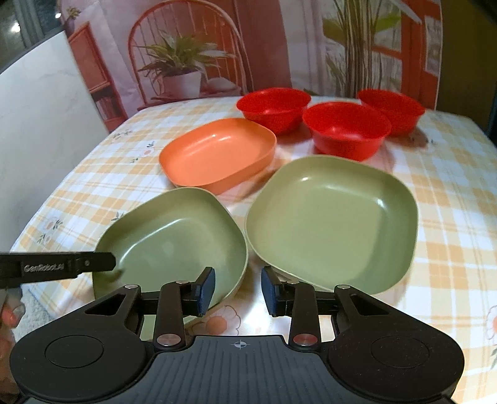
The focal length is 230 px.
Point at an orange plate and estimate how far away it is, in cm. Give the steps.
Location: (221, 153)
Edge pixels: (170, 180), (267, 129)
Size in pixels = sqrt((267 - 170)^2 + (180 - 129)^2) = 110 px
Real size ≈ 15.1 cm
Depth = focal length * real size / size in pixels = 230 * 15.1 / 110 = 31.6 cm
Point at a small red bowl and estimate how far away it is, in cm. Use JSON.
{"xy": [351, 131], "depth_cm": 30.2}
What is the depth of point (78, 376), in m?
0.03
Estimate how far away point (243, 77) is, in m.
0.58
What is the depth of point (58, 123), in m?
0.81
